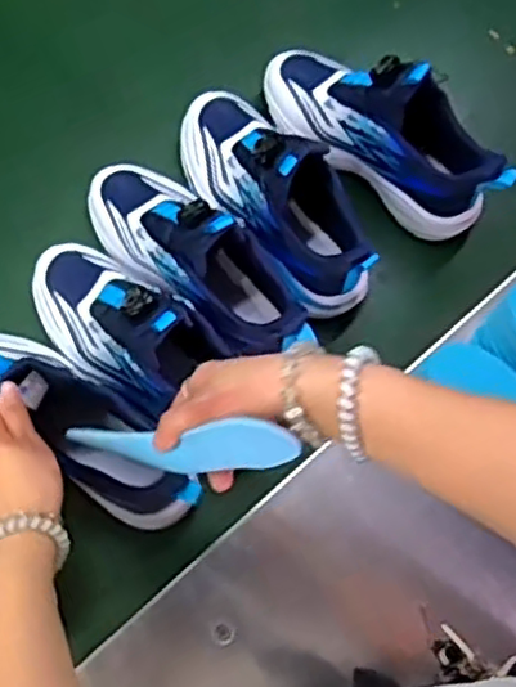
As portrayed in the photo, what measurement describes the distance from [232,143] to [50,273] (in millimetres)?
203

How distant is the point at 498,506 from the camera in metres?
0.430

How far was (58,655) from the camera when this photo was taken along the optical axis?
45.1 centimetres

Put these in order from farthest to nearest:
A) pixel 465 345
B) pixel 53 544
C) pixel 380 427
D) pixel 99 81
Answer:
pixel 99 81
pixel 465 345
pixel 53 544
pixel 380 427

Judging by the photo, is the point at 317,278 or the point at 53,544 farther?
the point at 317,278

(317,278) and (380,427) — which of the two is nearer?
(380,427)

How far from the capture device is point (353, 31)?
0.861 meters

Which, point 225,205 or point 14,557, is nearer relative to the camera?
point 14,557

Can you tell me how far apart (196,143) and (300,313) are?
215mm

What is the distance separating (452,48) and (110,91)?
1.189 feet

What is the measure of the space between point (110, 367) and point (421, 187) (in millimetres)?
322

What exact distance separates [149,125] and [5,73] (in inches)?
6.37

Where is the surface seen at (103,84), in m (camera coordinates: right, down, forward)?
(-0.166, -0.278, 0.845)

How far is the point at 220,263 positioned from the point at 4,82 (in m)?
0.313

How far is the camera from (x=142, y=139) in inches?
32.33

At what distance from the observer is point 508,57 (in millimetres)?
867

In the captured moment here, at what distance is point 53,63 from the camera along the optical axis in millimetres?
839

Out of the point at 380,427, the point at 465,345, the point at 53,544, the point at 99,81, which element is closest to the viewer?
the point at 380,427

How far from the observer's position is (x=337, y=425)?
17.85 inches

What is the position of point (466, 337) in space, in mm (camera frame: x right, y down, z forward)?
(176, -5, 705)

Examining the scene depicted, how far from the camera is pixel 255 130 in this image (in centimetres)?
73.1

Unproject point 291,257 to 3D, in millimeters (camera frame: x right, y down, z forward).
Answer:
(28, -74, 702)

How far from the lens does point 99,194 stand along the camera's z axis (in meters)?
0.725
